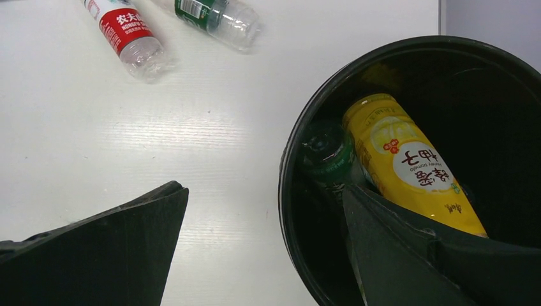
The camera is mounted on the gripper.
The yellow bottle at pixel (408, 162) is less than 400mm from camera, true?
Answer: yes
Less than 600mm from the camera: is that where the greenish bottle at pixel (328, 153) is?
Answer: yes
Can you tell me which is farther away, the bin at pixel (287, 172) or point (375, 252)?
Answer: The more distant is the bin at pixel (287, 172).
How far is point (71, 101) from where the picture was taken in mm? A rough figure will do.
Answer: 439mm or so.
Checking: how far is point (525, 122) from my camera right now in mm? A rough figure will do.
Answer: The camera is 227mm from point (525, 122).
how far between the greenish bottle at pixel (328, 153) and point (375, 252)
Use mm. A rough figure will do.
Answer: About 188mm, straight-line.
Please verify whether the lens is less than 400mm from point (474, 184).
Answer: yes
What's the camera depth reading for point (224, 161) in mm? A rough figure will do.
Answer: Approximately 457mm.
